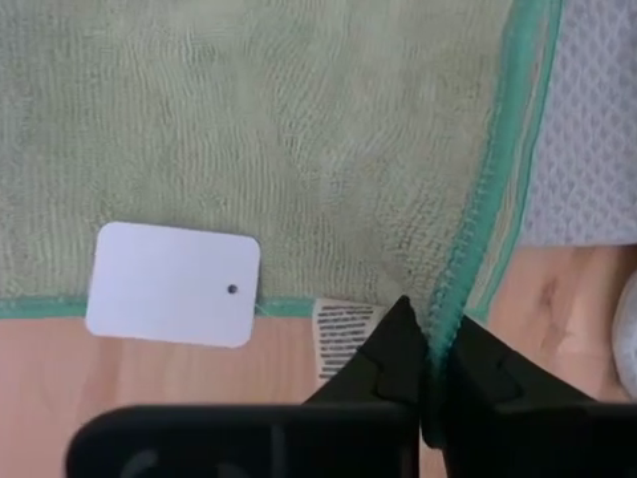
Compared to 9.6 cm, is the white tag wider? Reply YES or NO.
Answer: NO
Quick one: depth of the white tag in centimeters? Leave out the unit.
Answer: 15.6
